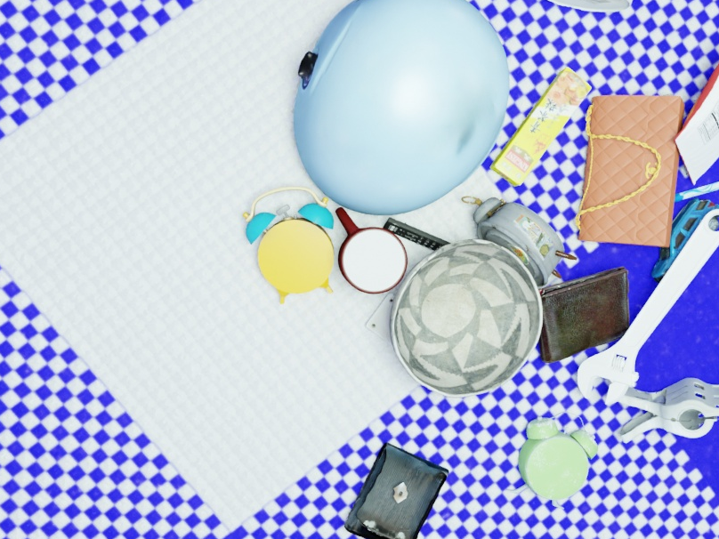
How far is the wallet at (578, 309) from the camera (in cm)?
98.4
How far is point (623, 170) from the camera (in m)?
0.938
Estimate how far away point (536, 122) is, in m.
0.958
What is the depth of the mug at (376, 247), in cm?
92.0
